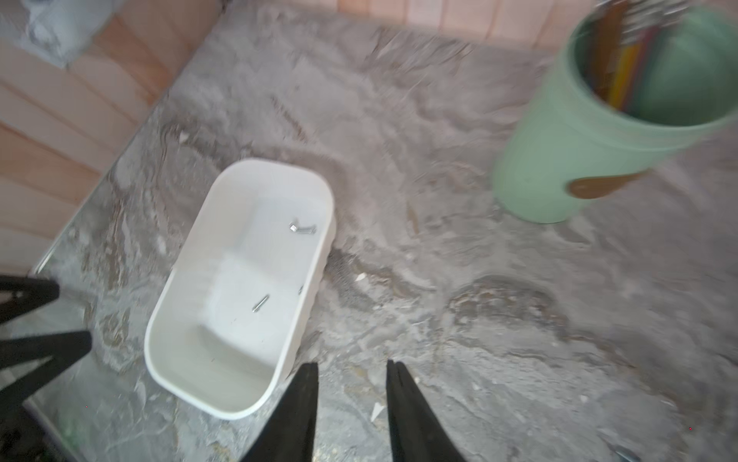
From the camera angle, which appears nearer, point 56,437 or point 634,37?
point 634,37

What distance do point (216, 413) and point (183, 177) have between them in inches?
13.01

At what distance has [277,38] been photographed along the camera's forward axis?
1.552 feet

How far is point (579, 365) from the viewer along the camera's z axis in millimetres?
252

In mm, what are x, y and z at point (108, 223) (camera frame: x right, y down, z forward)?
(-396, -5, 416)

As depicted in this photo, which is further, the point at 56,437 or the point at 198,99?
the point at 198,99

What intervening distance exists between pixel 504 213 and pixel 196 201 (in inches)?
17.03

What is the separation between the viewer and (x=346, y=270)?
0.321 m

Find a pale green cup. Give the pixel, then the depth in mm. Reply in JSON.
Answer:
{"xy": [599, 139], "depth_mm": 189}

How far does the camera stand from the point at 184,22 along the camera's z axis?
47.9 centimetres

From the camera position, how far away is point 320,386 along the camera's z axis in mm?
288

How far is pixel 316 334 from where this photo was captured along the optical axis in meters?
0.305

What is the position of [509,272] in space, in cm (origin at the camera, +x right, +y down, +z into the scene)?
(17.3, 4.7, 28.7)

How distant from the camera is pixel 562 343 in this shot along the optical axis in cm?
25.9

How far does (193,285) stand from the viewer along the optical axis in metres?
0.329

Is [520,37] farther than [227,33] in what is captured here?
No

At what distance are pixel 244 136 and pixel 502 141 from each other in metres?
0.382

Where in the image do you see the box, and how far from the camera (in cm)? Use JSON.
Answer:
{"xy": [239, 412], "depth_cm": 23.6}

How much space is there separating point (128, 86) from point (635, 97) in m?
0.672
